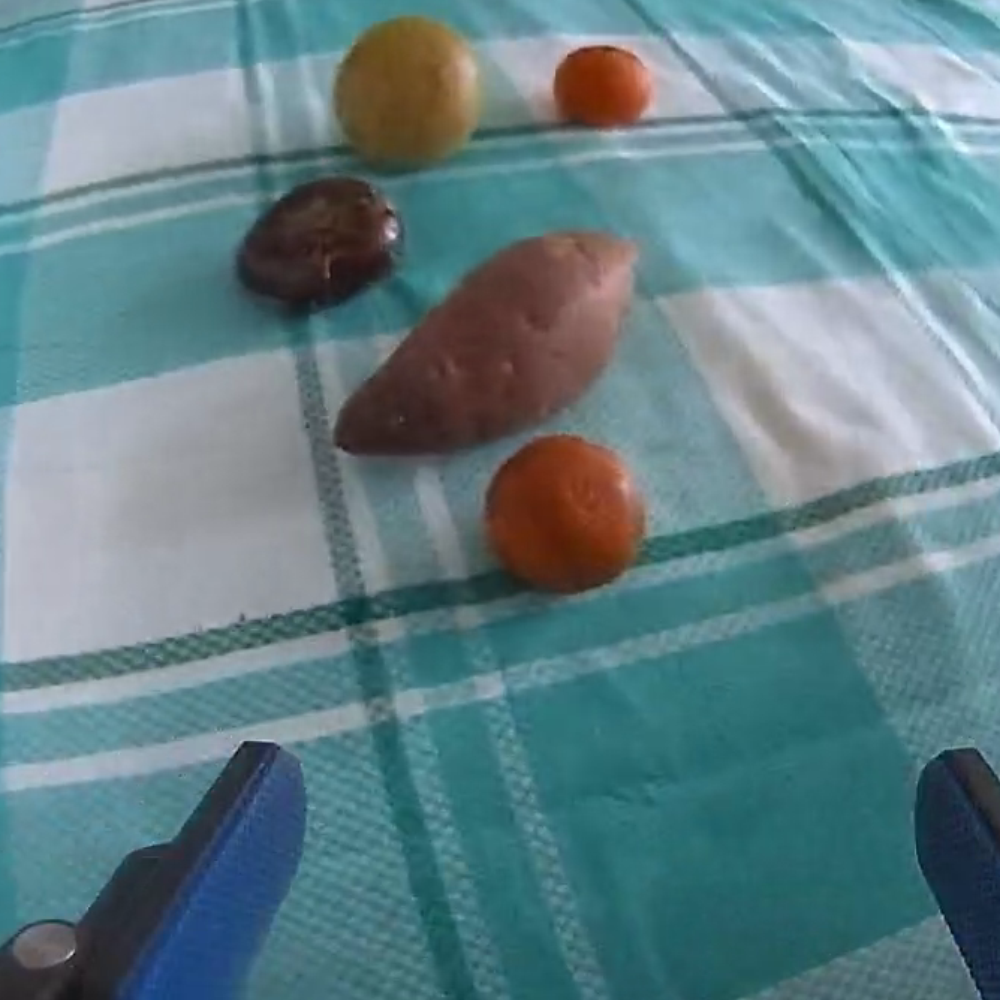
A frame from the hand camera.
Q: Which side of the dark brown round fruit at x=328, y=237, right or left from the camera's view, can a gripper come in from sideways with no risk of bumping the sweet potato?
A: left
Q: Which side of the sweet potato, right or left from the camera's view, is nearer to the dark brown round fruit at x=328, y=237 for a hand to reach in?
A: left
